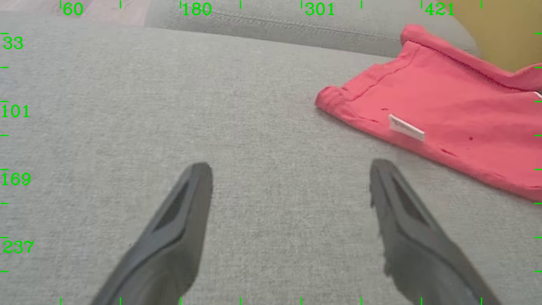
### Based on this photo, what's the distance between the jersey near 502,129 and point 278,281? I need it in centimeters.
Approximately 22.7 centimetres.

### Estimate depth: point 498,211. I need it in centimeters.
25.1 centimetres from the camera.

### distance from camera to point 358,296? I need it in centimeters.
About 19.4 centimetres.

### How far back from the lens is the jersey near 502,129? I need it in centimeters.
30.8 centimetres or so.

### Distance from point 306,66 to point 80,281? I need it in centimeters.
Estimated: 27.0 centimetres.

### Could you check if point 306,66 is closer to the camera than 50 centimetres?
Yes

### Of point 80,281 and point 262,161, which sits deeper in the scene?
It's point 262,161.

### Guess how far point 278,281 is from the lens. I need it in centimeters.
The depth is 19.3 centimetres.

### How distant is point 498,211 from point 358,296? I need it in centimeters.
Close to 12.3 centimetres.

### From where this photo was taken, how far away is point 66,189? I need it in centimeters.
Somewhere near 21.4 centimetres.

